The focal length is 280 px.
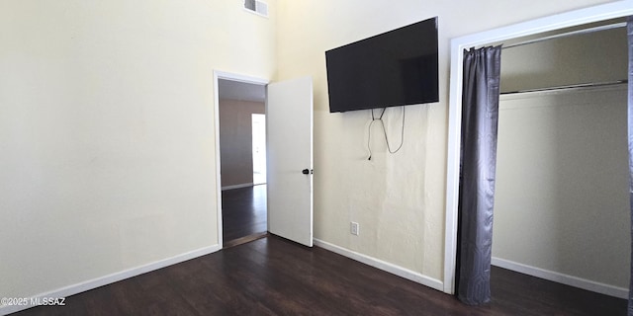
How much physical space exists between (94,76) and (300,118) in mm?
1897

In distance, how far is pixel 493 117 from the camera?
6.74ft

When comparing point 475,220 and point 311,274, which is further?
point 311,274

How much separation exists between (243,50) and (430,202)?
261cm

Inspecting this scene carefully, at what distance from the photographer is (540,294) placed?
89.4 inches

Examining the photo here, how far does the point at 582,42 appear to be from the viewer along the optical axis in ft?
7.39

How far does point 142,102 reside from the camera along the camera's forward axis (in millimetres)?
2607

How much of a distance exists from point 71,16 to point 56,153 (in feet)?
3.60

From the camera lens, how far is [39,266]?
219 cm

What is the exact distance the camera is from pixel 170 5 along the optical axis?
9.00 ft

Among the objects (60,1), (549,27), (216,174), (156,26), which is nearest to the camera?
(549,27)

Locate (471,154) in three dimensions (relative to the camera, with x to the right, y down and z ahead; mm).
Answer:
(1156, -26, 2105)

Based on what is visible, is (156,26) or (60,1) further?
(156,26)

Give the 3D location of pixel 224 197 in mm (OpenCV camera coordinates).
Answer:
(-1925, 834, 5867)

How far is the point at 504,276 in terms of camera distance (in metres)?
2.59

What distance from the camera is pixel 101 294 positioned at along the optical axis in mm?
2320

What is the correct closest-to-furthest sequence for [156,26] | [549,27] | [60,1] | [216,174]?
[549,27] → [60,1] → [156,26] → [216,174]

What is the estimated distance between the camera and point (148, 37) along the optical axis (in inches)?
103

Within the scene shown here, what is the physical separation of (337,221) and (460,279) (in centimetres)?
132

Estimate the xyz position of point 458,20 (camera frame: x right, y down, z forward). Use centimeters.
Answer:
(111, -108, 221)

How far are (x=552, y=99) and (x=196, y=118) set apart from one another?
131 inches

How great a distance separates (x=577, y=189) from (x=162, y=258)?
3.81 metres
